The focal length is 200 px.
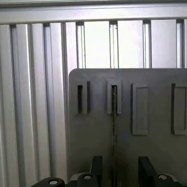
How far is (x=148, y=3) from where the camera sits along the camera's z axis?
9.41 inches

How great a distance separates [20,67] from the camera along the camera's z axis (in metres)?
0.246

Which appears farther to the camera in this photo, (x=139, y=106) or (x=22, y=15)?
(x=22, y=15)

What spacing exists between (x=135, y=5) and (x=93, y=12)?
52mm

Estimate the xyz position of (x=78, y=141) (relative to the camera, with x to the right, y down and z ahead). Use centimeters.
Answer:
(-1.8, 5.7, 23.6)

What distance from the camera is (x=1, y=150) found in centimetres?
24.8

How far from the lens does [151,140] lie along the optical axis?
229 millimetres

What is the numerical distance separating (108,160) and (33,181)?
97mm

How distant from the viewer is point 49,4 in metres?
0.244

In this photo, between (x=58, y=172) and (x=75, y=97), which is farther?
(x=58, y=172)

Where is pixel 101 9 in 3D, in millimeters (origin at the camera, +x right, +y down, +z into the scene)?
(10, -99, 238)

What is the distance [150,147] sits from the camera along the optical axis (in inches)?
9.02

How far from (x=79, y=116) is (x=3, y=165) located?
0.114 m

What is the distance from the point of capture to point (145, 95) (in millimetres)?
221

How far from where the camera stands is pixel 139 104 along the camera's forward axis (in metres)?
0.222

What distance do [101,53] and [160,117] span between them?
4.07 inches
